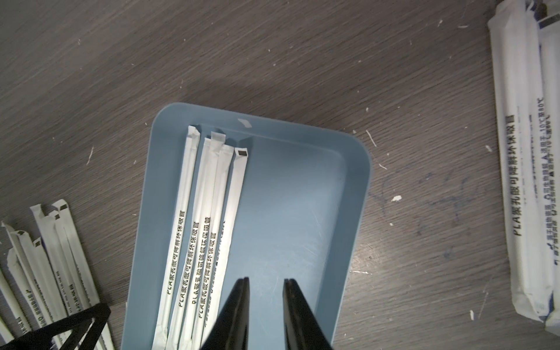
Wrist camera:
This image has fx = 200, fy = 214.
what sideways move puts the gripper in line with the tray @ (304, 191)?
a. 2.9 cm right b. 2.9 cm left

a

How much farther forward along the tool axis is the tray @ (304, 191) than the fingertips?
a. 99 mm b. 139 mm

a

